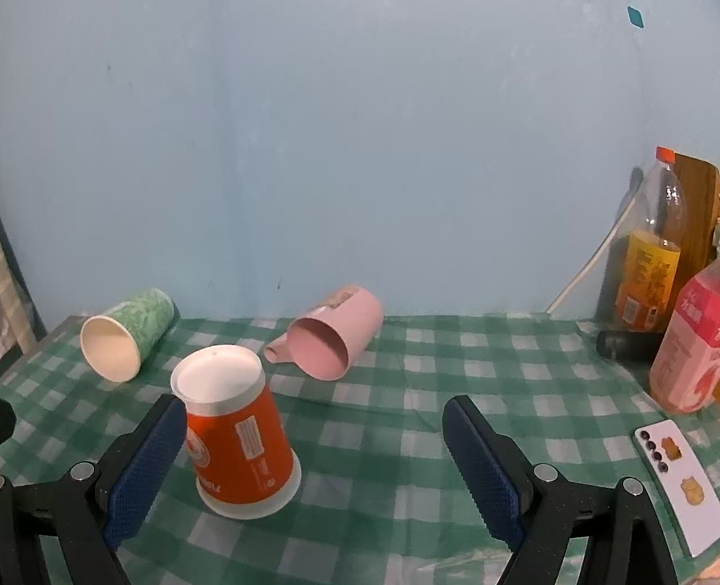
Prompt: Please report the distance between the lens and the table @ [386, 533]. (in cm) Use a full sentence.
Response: Measured from the camera, the table @ [386, 533] is 19.3cm away.

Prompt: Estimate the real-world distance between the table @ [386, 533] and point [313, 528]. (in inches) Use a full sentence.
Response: Between the table @ [386, 533] and point [313, 528], the distance is 1.9in.

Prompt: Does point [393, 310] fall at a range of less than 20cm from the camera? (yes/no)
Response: No.

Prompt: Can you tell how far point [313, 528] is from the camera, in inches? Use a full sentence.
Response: From the viewpoint of this photo, point [313, 528] is 7.8in away.

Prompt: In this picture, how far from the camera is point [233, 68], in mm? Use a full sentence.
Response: The range from the camera to point [233, 68] is 330mm.

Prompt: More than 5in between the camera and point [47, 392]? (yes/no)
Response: Yes.

